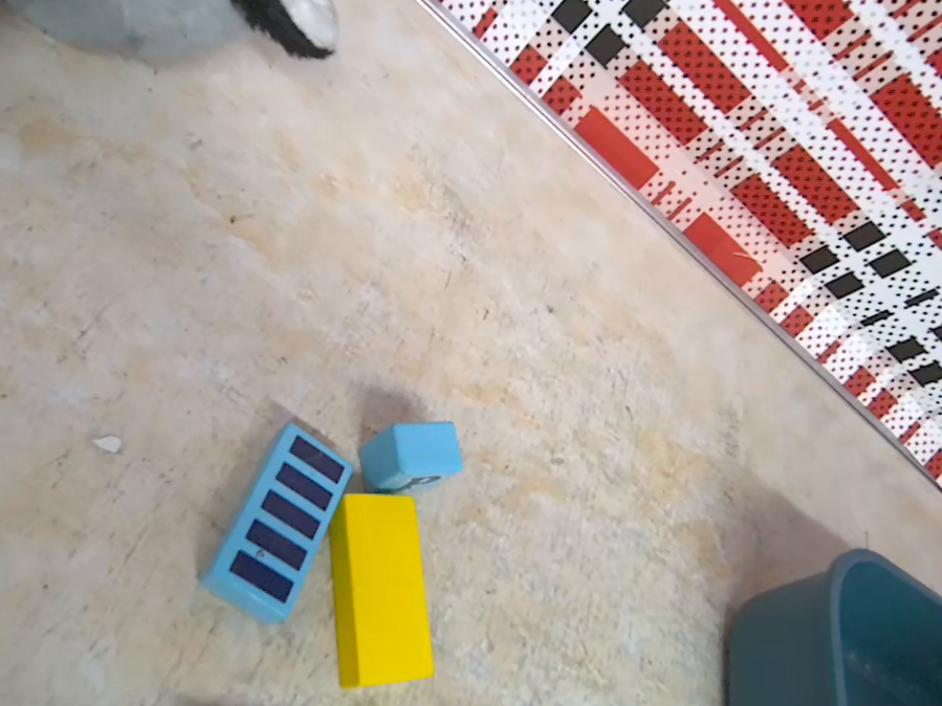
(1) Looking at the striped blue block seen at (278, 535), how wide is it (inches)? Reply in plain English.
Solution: That'd be about 1.1 inches.
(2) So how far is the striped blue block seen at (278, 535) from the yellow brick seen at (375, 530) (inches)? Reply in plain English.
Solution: It comes to 1.4 inches.
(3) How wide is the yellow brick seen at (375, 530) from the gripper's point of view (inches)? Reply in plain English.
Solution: The yellow brick seen at (375, 530): about 1.3 inches.
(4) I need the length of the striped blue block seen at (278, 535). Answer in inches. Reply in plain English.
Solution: My estimate is 2.3 inches.
